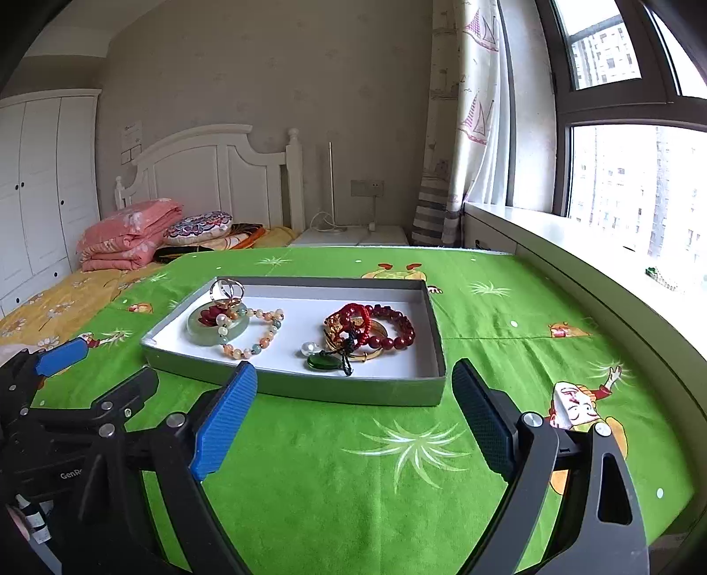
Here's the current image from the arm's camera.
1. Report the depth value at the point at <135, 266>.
The point at <135, 266> is at a depth of 108.0 cm.
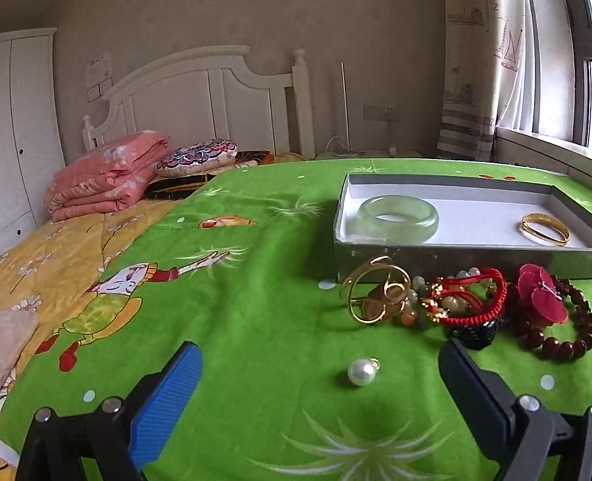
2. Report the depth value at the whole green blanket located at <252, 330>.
The whole green blanket located at <252, 330> is at a depth of 17.4 cm.
